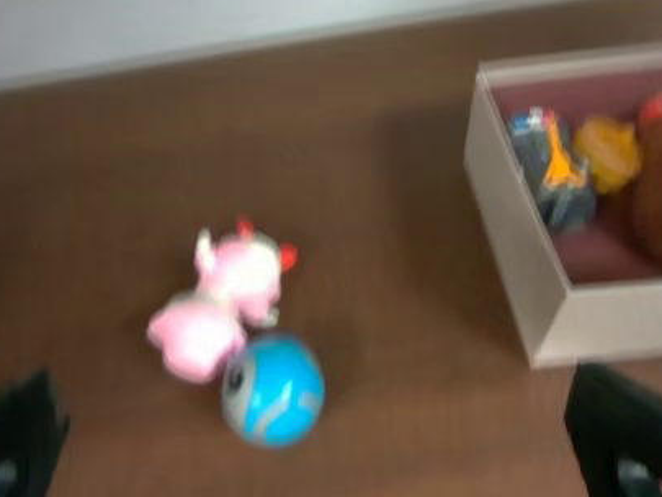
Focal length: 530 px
Q: In the real world, how wide is the blue ball seen at <273, 388> in inches? Tell me briefly.
A: Around 2.2 inches, I'd say.
Q: How far is it from the blue ball seen at <273, 388> over to the pink toy seen at <196, 332> in inches? Tell me briefly.
A: I get 2.5 inches.
